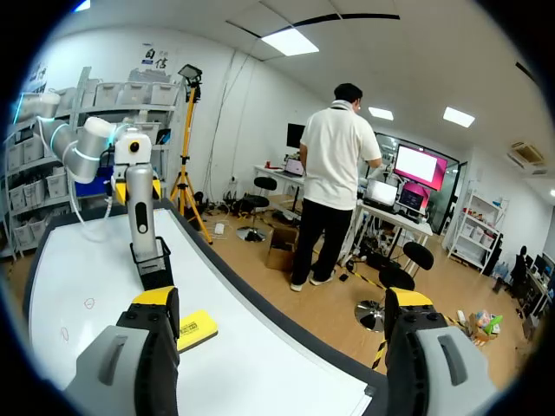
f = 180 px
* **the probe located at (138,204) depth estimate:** 22.8 centimetres
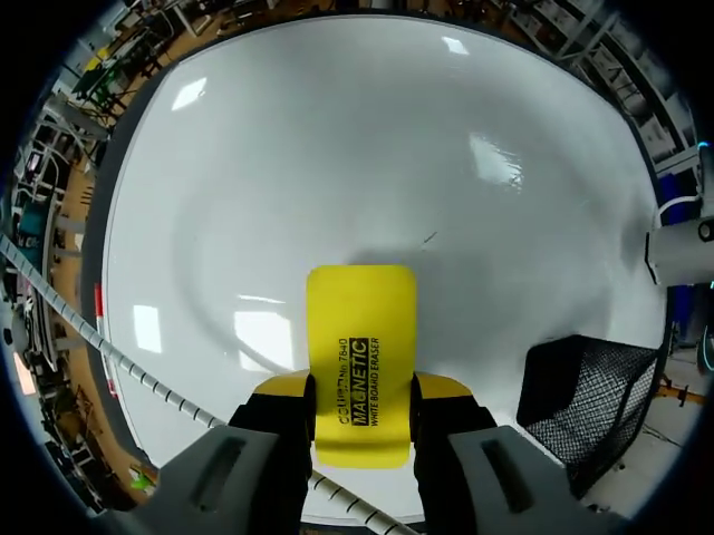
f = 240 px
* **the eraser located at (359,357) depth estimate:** 9.0 centimetres
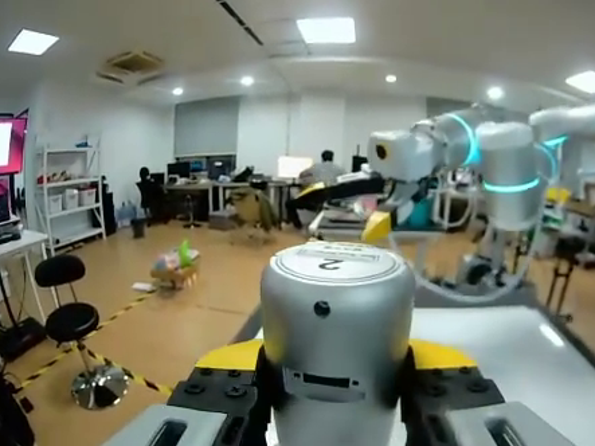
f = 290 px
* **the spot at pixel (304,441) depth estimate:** 7.6 centimetres
